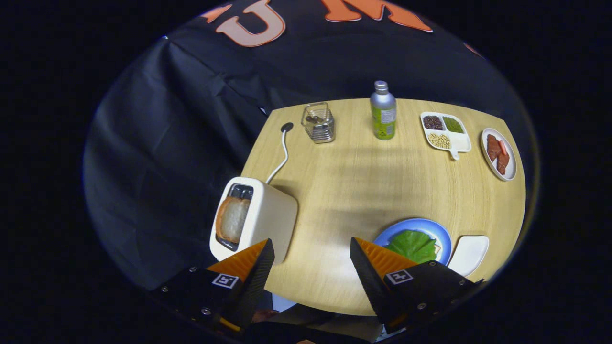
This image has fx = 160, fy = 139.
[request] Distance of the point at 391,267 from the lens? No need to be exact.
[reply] around 0.08 m
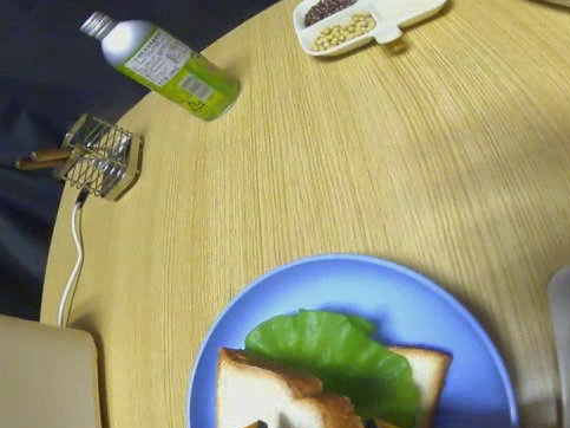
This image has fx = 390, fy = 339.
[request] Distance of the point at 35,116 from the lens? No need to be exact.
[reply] around 0.85 m
